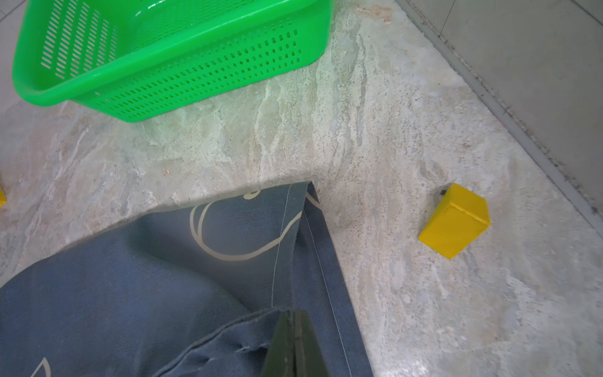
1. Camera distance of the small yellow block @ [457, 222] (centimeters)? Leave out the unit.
16.6
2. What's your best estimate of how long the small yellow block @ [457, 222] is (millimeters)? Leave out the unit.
56
